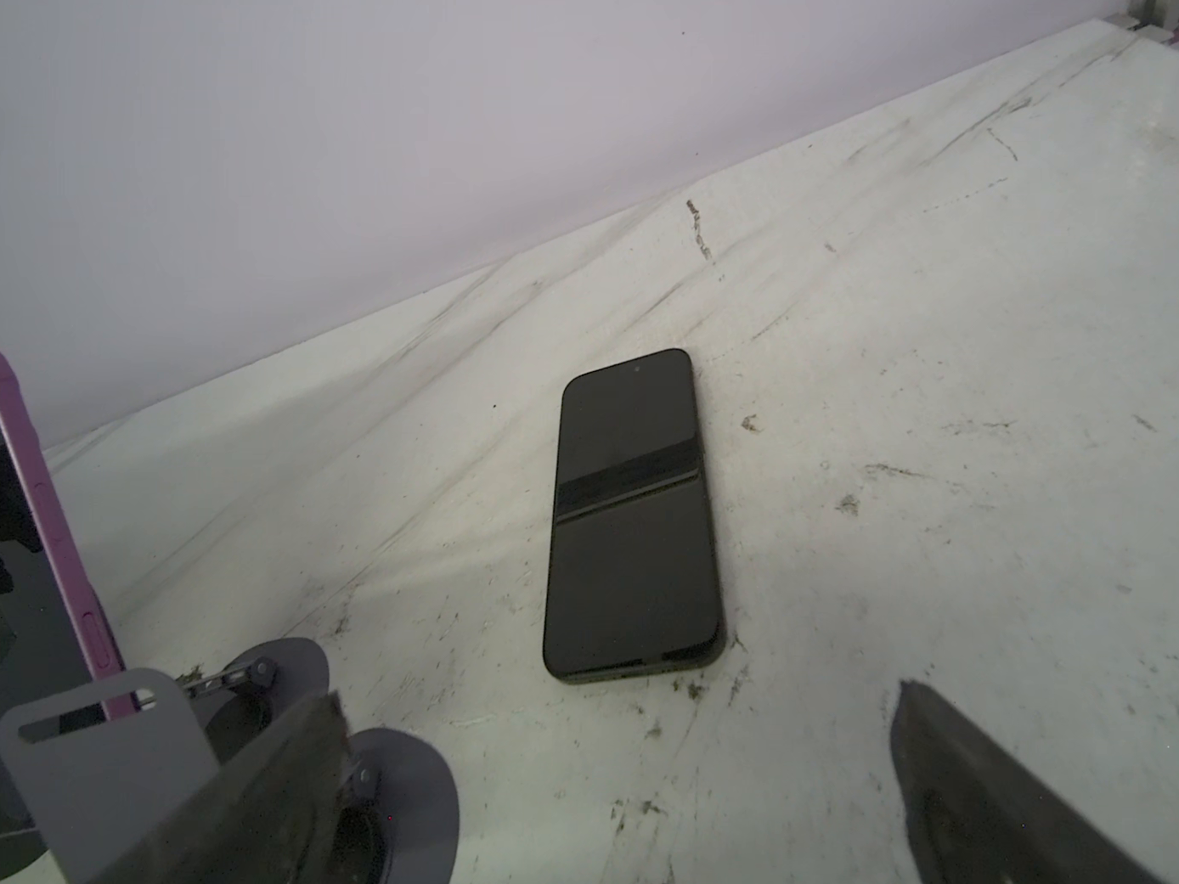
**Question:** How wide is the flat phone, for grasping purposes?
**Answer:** 2.8 inches.

